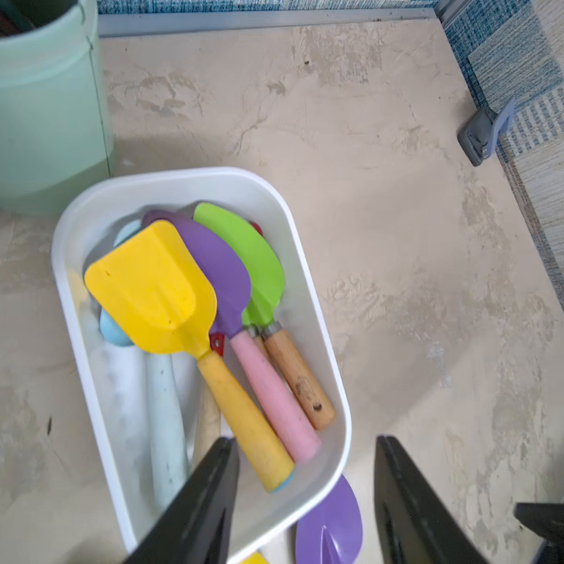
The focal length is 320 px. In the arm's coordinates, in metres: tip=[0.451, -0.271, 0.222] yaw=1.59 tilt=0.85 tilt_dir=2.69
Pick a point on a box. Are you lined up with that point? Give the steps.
Box: pixel (174, 176)
Going straight down, the gripper lands at: (205, 399)
Error right in the image ≈ -0.041 m
Error up in the image ≈ 0.145 m
Image right, in the arm's axes = (cos(yaw), sin(yaw)) = (cos(1.59), sin(1.59)) = (-0.019, 1.000)
Image up, in the arm's axes = (-sin(yaw), cos(yaw)) = (-1.000, -0.019)
Move = error right × image right + error up × image up = -0.041 × (-0.019, 1.000) + 0.145 × (-1.000, -0.019) = (-0.144, -0.044) m
Target = tip + move = (0.451, -0.271) + (-0.144, -0.044) = (0.307, -0.315) m
Distance to move = √((-0.144)² + (-0.044)²) = 0.151 m
Lined up (within 0.02 m)? 0.151 ≥ 0.02, so no
